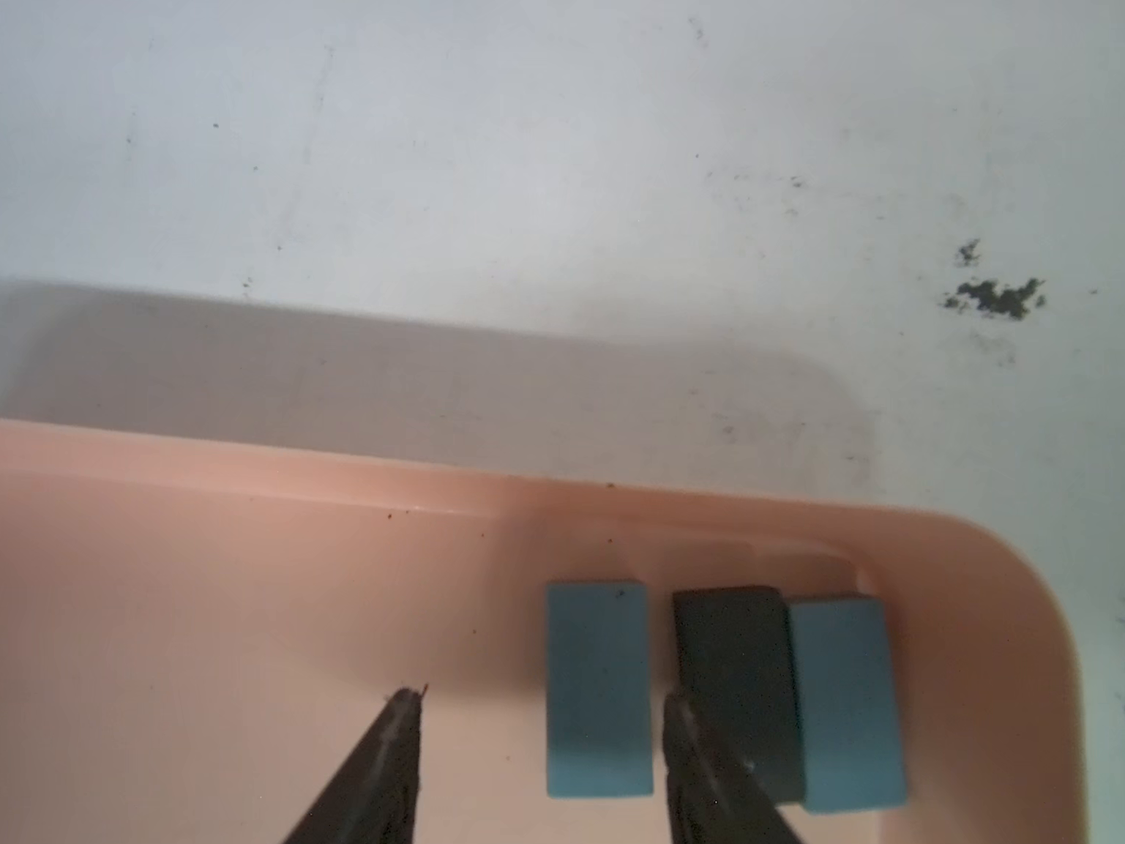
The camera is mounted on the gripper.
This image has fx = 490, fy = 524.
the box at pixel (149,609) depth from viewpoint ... 12.7 cm
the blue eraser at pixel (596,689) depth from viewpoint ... 11.6 cm
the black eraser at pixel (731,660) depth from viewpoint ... 11.7 cm
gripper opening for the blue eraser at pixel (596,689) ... 2.4 cm
